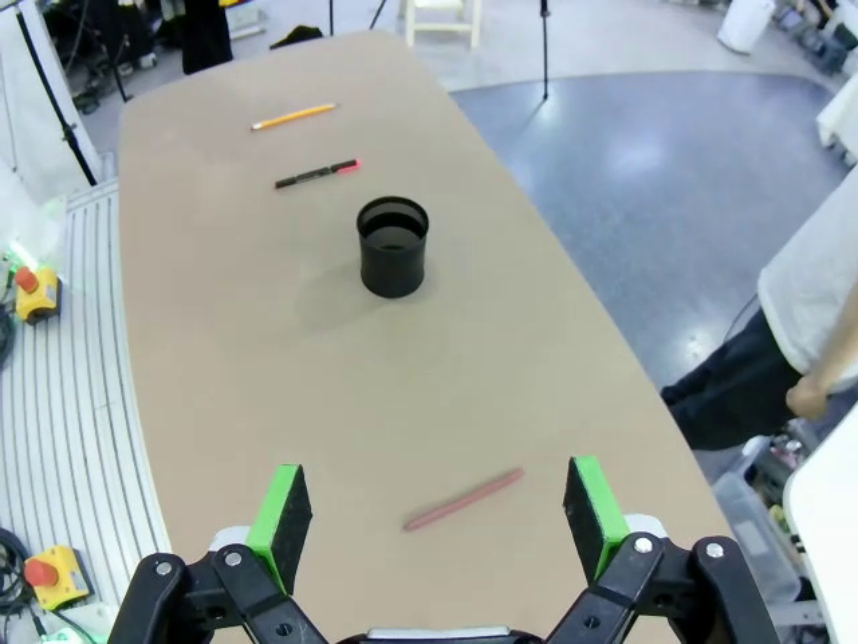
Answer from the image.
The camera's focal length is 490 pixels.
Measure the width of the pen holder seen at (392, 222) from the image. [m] 0.071 m
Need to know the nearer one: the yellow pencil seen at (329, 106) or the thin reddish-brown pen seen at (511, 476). The thin reddish-brown pen
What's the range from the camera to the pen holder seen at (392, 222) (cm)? 56.8 cm
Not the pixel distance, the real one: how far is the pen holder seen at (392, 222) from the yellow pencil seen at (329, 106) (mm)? 359 mm
